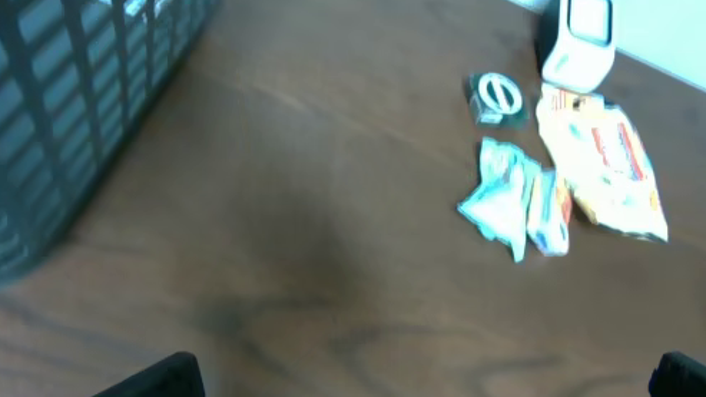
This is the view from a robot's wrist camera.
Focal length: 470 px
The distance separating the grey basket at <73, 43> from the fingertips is 9.2 in.
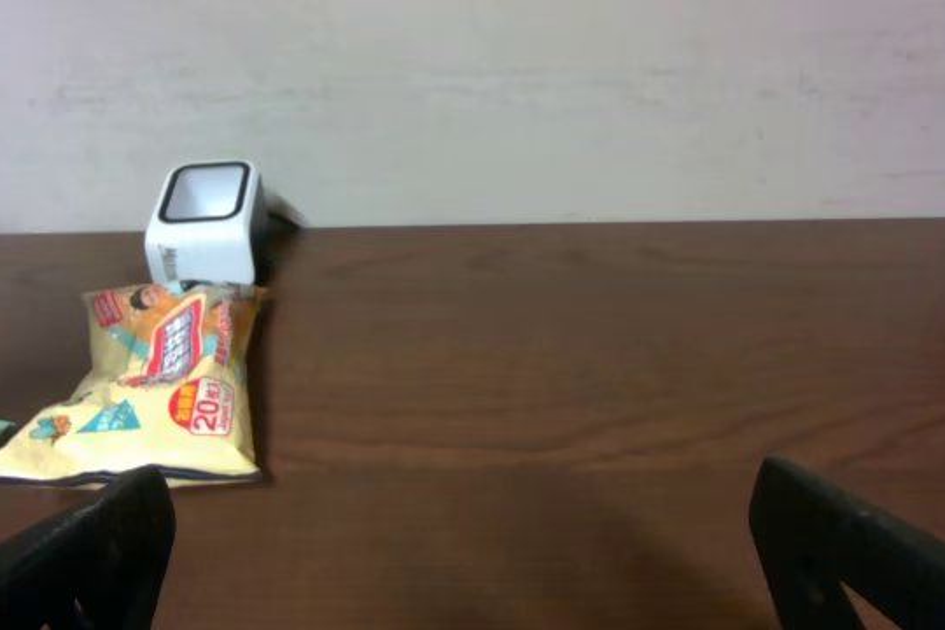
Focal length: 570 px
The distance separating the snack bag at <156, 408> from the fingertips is 10.2 in.
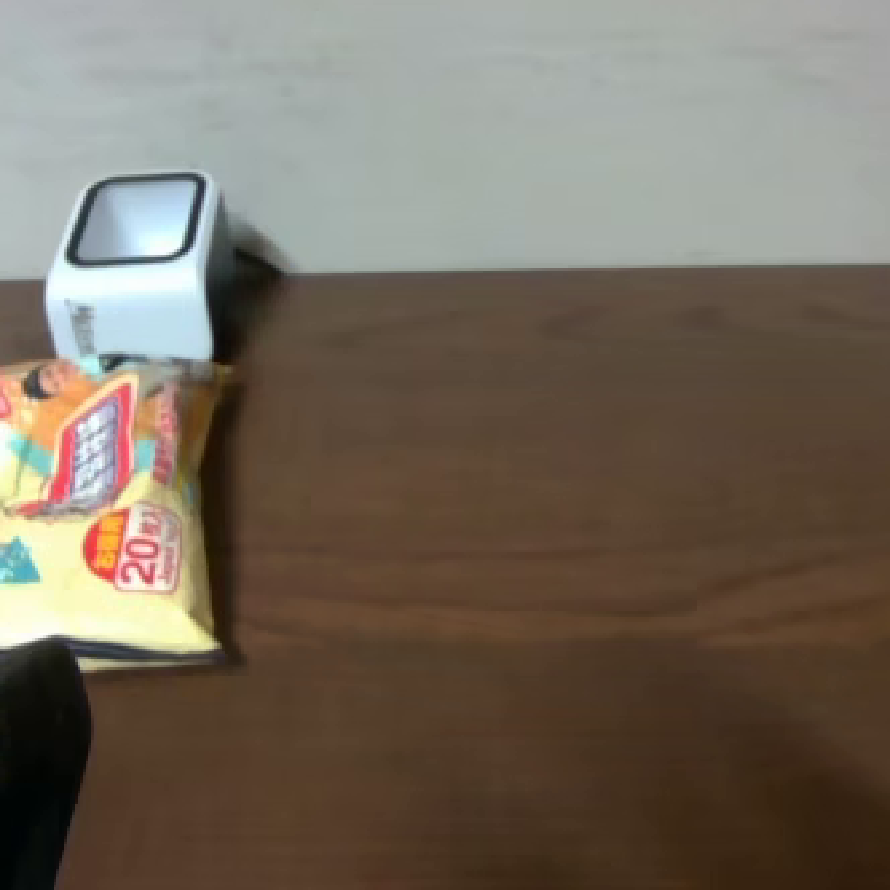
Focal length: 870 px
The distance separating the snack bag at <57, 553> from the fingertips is 10.2 in.
